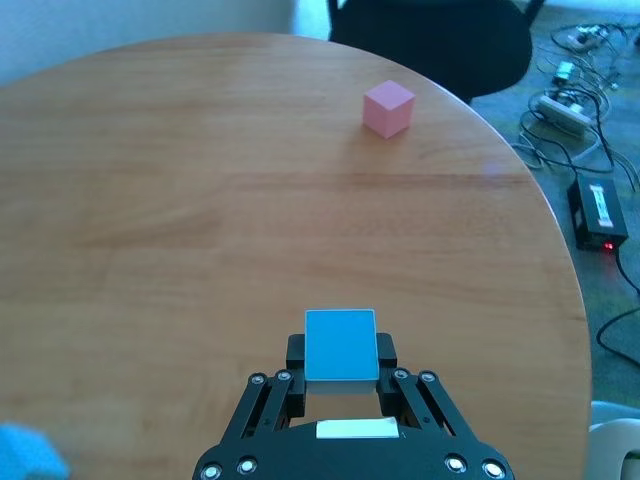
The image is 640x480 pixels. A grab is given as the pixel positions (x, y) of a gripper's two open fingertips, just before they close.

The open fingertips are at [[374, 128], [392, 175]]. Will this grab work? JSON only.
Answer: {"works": false, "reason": "finger_hits_object"}

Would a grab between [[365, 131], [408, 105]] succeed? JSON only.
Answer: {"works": true}

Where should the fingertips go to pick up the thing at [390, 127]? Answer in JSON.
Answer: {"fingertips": [[366, 146], [430, 106]]}

